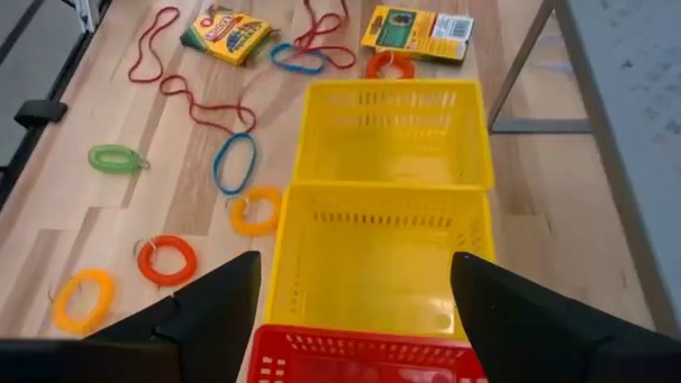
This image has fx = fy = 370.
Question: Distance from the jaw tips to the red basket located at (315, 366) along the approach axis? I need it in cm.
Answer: 11.9

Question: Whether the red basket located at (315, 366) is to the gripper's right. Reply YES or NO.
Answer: NO

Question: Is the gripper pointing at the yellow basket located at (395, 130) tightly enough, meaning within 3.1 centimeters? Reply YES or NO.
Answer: NO

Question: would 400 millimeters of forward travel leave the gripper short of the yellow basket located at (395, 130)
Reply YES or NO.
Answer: NO

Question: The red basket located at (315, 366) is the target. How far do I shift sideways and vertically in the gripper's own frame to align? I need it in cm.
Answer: left 1.6 / down 15.6

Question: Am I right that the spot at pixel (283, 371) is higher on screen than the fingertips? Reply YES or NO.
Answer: NO

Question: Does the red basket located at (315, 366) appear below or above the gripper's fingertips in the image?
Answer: below

